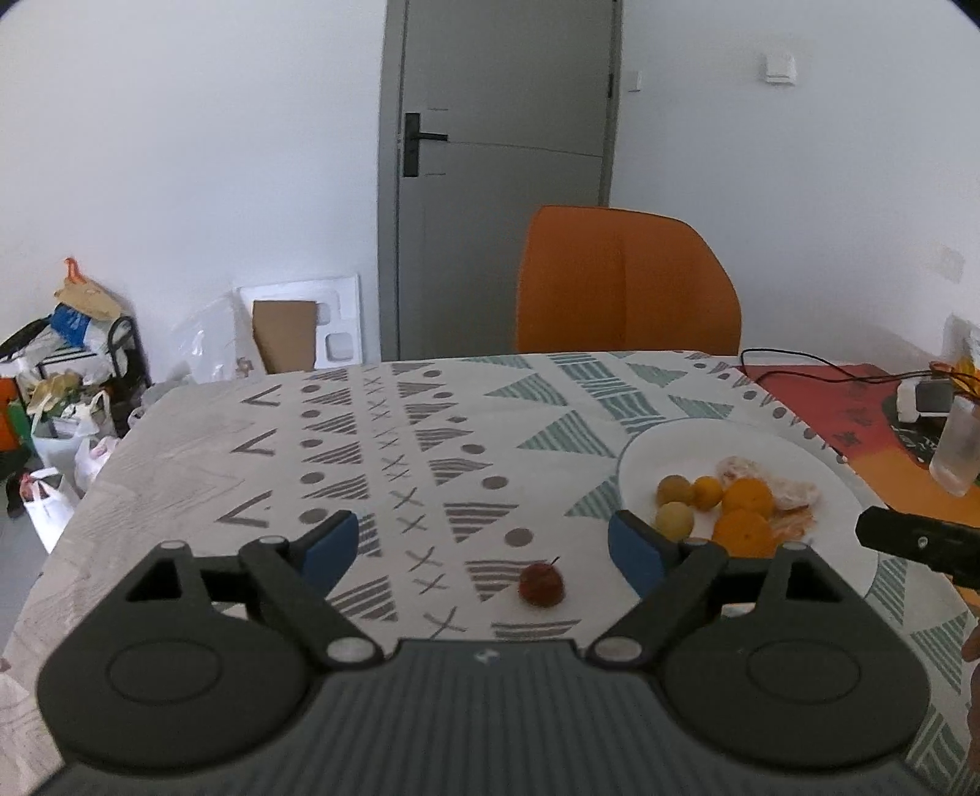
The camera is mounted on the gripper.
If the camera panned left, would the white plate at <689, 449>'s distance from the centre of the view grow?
yes
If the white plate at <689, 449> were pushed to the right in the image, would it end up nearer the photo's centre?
no
